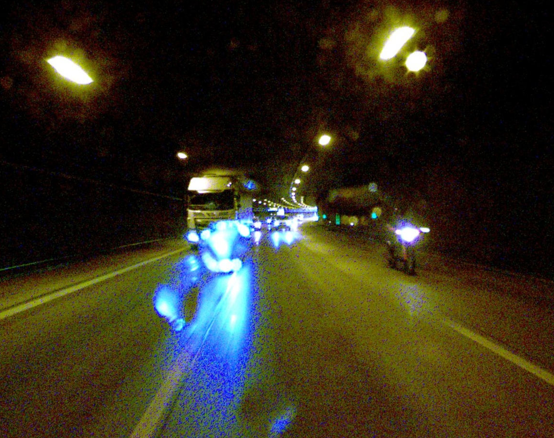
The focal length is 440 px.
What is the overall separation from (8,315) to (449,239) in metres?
16.3

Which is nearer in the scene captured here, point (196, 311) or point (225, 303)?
point (196, 311)

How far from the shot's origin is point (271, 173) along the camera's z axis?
33912 millimetres

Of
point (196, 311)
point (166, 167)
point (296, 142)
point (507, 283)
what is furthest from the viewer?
point (166, 167)

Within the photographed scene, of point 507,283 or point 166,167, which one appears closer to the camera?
point 507,283

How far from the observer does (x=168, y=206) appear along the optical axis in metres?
36.9

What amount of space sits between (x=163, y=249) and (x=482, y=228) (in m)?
16.8

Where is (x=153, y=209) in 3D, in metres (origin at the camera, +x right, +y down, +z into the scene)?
(-9.11, -0.70, 32.20)

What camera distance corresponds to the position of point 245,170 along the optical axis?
101 ft

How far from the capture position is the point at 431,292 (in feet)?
30.3

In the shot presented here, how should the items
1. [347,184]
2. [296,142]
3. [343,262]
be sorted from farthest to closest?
1. [347,184]
2. [296,142]
3. [343,262]

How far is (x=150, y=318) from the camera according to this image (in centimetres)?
749

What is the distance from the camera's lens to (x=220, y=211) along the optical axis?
22379 mm

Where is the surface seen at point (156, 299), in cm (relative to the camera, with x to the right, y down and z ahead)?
(-258, 171, 931)

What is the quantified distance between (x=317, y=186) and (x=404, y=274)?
44632 mm

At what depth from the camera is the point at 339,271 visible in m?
13.0

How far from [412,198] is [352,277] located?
12.9m

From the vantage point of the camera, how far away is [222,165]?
26.8m

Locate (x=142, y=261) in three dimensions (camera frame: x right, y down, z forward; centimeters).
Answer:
(-553, 175, 1791)

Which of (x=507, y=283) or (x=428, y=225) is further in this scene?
(x=428, y=225)

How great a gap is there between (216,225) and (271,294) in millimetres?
13089

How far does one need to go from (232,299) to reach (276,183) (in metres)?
36.3

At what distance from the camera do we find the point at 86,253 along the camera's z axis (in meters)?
20.0
